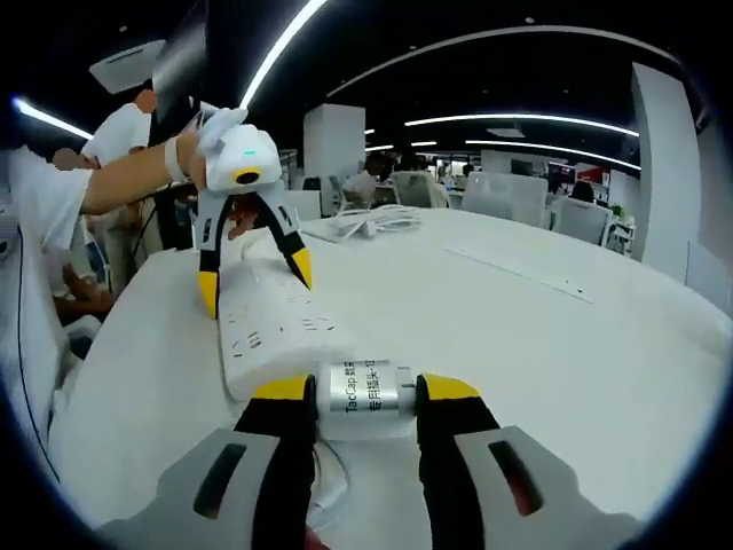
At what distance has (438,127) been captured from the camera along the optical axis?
449.2cm

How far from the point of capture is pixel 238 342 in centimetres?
14.6

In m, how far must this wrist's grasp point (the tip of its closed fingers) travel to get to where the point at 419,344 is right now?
0.067

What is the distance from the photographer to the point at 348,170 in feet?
14.944

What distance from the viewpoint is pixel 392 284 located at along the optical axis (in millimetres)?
293

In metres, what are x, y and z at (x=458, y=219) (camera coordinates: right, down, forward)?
(0.307, -0.183, 0.754)

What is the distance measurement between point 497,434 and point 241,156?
236 mm

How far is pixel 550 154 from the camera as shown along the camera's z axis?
3371mm

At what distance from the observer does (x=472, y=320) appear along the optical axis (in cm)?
21.5

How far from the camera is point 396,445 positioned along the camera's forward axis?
0.104 metres

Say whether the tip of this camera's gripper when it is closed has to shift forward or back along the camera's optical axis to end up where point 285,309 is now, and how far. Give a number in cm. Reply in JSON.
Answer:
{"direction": "forward", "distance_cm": 5.3}

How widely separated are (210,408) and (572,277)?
494 millimetres

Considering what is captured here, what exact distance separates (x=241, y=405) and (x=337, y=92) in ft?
16.596

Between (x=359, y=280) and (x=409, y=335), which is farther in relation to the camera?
(x=359, y=280)

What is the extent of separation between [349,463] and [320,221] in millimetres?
667

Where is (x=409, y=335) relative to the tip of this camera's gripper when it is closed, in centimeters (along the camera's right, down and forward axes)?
(2.5, -0.4, 7.1)

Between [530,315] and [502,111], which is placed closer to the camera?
[530,315]

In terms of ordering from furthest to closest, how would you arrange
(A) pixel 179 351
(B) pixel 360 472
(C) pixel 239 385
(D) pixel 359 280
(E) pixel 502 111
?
(E) pixel 502 111 > (D) pixel 359 280 > (A) pixel 179 351 > (C) pixel 239 385 > (B) pixel 360 472

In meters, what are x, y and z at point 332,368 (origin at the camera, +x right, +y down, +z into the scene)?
(-0.017, 0.047, 0.114)

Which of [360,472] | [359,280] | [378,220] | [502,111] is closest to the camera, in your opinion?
[360,472]

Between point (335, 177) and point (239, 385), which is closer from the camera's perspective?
point (239, 385)

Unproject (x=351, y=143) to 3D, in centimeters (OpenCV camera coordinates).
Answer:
(-31.7, -266.2, 443.5)

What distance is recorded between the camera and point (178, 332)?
18.5 cm

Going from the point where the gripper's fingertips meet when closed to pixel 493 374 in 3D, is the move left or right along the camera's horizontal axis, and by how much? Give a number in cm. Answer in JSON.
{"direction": "right", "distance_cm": 8.0}

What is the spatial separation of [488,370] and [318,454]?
12.8 centimetres

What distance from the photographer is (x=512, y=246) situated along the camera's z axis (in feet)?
1.513

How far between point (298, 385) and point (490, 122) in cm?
550.4
